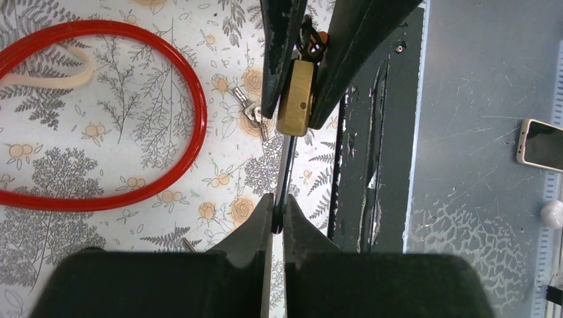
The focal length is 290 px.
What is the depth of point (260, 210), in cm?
11.7
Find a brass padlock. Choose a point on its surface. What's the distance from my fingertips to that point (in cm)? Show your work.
Where the fingertips would meet: pixel (278, 198), depth ~ 14.9 cm
Brass padlock: pixel (296, 101), depth ~ 9.9 cm
Forward = object depth - fingertip depth = 9.9 - 14.9 = -5.0 cm
Right of the fingertips ~ 0.7 cm
Down from the fingertips ~ -4.0 cm
Total distance = sqrt(forward**2 + right**2 + down**2) = sqrt((-5.0)**2 + 0.7**2 + (-4.0)**2) = 6.4 cm
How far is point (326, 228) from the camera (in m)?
0.370
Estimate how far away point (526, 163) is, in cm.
50.4
